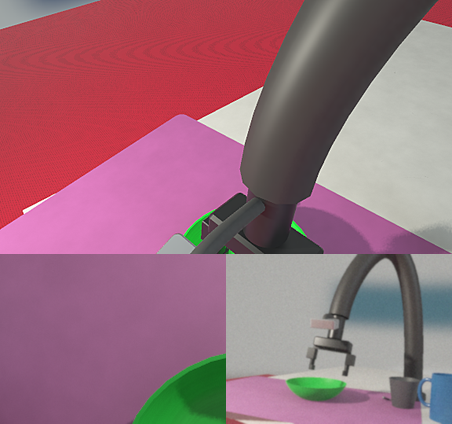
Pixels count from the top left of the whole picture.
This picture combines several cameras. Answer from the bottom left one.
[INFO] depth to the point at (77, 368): 21.9 centimeters
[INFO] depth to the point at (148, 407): 16.1 centimeters
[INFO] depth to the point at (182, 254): 19.4 centimeters
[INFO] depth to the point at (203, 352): 19.4 centimeters
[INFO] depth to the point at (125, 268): 20.6 centimeters
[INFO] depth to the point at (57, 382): 22.5 centimeters
